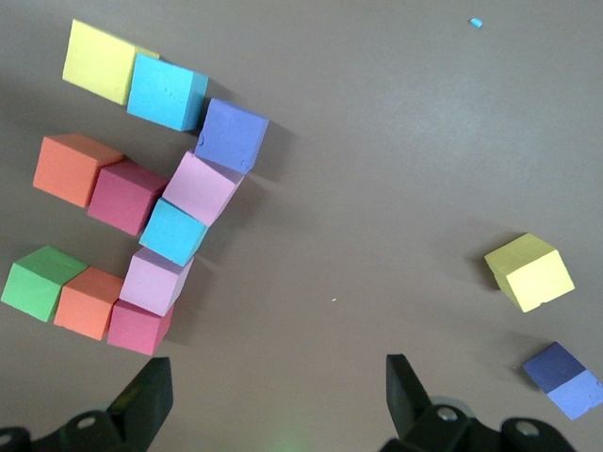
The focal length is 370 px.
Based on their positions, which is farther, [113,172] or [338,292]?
[338,292]

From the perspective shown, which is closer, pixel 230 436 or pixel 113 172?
pixel 113 172

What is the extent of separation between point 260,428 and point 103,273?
1.111 feet

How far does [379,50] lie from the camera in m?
0.40

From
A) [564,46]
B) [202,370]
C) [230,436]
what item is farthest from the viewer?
[230,436]

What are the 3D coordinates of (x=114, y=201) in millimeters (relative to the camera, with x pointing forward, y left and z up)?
(404, 210, 29)

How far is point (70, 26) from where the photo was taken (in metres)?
0.41

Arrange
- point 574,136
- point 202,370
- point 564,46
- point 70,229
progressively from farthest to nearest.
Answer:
point 202,370 > point 70,229 > point 574,136 > point 564,46

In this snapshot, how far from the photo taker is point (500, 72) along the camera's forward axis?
1.336 ft

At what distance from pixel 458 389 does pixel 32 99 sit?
0.69 metres

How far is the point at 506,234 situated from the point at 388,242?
0.493 feet

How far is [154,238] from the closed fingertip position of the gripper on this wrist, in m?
0.30

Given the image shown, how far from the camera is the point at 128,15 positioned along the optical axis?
0.40 metres

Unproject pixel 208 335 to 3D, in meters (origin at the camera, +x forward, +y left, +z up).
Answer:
(0.525, 0.137, -0.156)

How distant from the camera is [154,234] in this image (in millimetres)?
414

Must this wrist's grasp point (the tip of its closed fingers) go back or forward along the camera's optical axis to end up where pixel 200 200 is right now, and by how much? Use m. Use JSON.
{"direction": "forward", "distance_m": 0.236}

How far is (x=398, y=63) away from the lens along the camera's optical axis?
408 mm

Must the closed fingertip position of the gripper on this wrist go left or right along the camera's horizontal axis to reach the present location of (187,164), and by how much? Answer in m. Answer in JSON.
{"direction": "left", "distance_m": 0.113}

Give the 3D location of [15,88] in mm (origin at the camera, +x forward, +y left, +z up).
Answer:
(429, 341, 166)

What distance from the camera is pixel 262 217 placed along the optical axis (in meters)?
0.47

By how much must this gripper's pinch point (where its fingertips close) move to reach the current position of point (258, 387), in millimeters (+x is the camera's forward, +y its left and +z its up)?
(386, 57, -183)

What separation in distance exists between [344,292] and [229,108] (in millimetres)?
278

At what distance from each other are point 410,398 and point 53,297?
18.76 inches

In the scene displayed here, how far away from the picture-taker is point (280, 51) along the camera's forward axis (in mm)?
408

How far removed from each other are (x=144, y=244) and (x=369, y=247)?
0.904 ft

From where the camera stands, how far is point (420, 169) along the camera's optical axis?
443 mm

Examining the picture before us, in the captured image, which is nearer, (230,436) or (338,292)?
(338,292)
